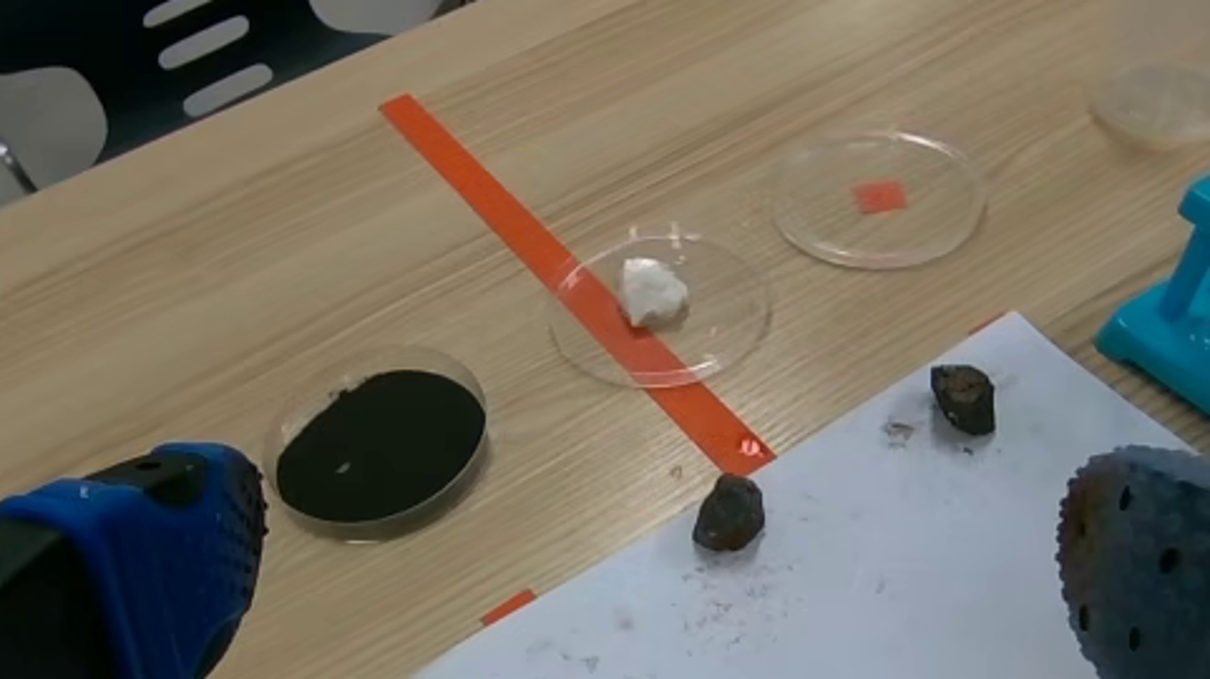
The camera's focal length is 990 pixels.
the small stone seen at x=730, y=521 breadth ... 0.9 in
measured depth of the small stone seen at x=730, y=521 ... 13.0 in
